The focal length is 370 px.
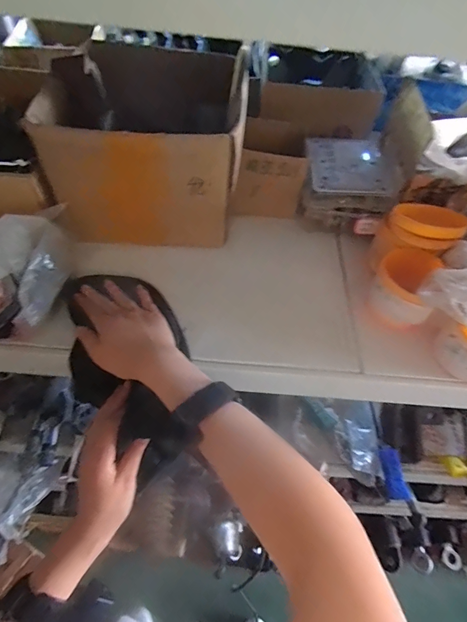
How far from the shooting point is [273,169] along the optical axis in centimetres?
51.1

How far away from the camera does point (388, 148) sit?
55.9cm

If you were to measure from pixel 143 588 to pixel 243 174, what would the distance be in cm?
116.9

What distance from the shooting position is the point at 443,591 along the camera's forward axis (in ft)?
3.876

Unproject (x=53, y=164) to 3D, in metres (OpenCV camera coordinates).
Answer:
(-0.205, -0.167, 0.419)

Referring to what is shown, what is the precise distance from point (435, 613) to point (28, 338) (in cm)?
147.6

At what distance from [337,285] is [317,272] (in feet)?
0.112

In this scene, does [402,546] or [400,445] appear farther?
[402,546]

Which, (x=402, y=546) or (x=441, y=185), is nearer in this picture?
(x=441, y=185)

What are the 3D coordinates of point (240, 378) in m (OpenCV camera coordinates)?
(0.008, 0.079, 0.432)

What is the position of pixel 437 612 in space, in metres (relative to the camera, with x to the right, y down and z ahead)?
(0.647, 0.955, 1.164)

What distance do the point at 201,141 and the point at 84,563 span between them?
44.5 centimetres

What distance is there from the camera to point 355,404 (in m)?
0.760

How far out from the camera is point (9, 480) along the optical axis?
2.663ft

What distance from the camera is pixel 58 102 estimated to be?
443 millimetres

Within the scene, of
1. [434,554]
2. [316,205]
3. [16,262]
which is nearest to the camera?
[16,262]

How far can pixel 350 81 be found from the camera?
66.1 cm

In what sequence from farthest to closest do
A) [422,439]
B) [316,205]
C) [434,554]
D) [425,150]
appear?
[434,554] → [422,439] → [316,205] → [425,150]

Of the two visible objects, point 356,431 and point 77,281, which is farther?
point 356,431

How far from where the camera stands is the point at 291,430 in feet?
2.368

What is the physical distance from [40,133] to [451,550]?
158.4 cm

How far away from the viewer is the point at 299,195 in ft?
1.781

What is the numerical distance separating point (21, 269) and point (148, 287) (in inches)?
5.64
